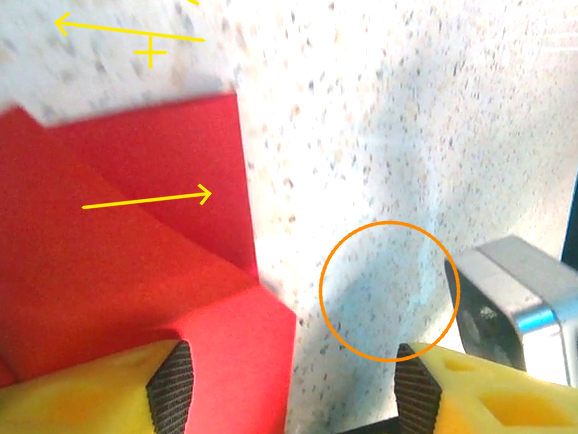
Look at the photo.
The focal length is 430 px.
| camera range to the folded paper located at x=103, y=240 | 7 cm |
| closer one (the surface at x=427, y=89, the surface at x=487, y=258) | the surface at x=487, y=258 |
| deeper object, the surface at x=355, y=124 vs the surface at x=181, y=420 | the surface at x=355, y=124 |
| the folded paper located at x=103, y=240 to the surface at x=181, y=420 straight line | 4 cm |
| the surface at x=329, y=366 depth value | 15 cm |
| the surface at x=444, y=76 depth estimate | 17 cm |
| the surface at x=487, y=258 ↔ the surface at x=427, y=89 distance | 8 cm |
